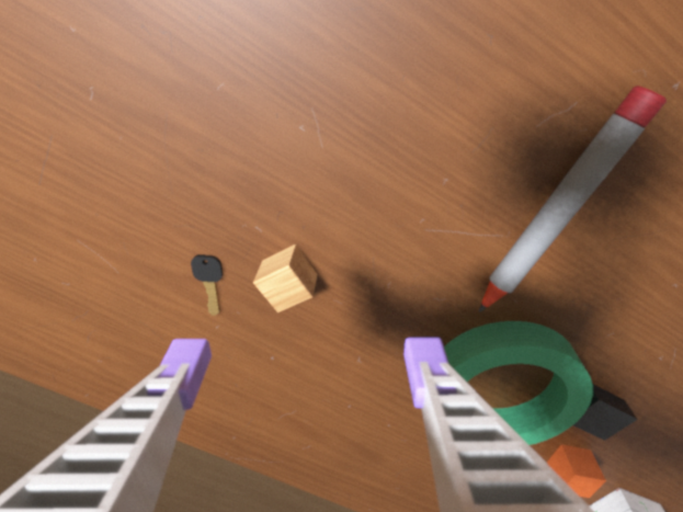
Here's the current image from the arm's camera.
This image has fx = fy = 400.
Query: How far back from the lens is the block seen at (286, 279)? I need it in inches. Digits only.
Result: 9.3
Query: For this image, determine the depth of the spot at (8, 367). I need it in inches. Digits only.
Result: 13.1
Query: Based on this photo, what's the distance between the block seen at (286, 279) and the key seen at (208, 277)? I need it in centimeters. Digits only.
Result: 6.4
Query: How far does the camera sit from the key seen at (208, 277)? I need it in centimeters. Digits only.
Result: 26.8
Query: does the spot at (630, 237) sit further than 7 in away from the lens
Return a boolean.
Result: true
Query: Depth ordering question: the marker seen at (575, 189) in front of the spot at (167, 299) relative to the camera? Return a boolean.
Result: true
